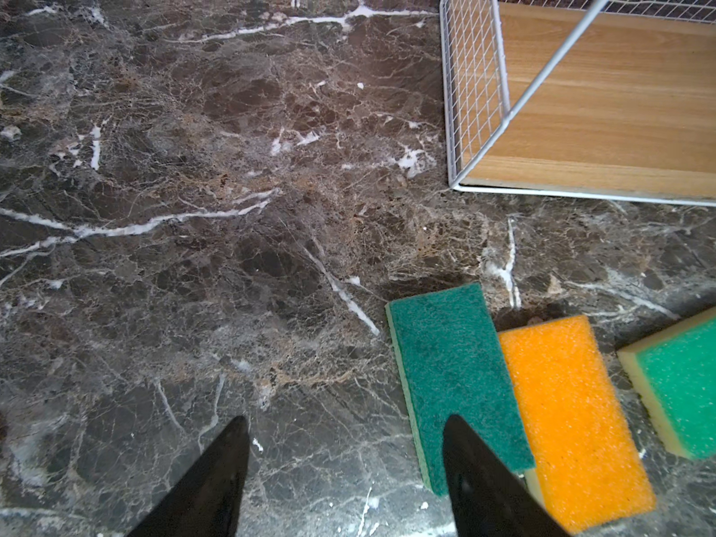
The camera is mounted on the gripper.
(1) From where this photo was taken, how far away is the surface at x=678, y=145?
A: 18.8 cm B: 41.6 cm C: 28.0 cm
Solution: C
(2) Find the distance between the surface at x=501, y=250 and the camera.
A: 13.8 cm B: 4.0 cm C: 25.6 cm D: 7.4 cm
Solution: C
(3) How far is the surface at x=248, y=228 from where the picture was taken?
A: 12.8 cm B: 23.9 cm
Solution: B
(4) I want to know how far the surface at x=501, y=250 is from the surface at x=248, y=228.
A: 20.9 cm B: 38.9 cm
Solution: A
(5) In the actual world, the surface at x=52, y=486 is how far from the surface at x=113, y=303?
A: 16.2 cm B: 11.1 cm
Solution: B
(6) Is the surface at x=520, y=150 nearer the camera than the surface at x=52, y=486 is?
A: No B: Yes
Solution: A
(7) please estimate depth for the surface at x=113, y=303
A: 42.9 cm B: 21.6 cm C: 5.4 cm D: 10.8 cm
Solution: B
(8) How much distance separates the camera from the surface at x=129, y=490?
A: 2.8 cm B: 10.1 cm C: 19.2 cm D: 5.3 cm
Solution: C
